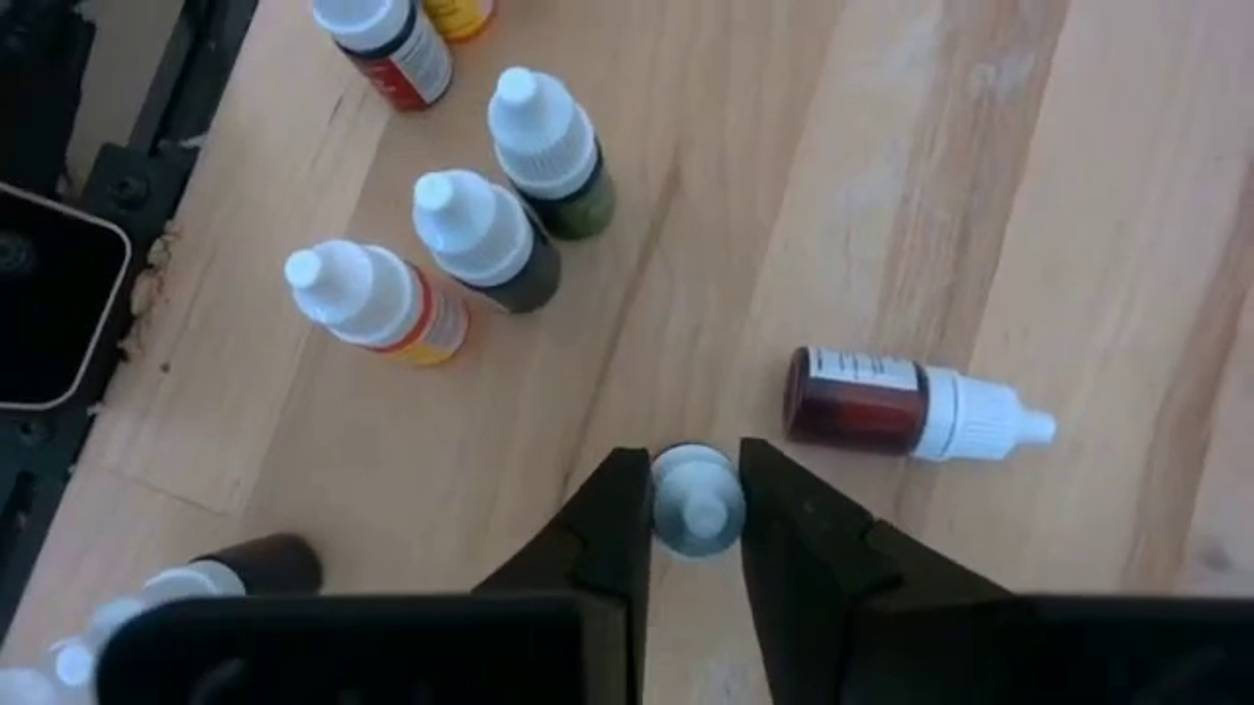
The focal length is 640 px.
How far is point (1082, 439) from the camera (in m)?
0.12
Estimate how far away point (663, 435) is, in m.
0.13
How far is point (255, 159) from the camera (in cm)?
15.1
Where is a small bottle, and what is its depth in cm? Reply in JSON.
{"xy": [882, 404], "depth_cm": 11.3}
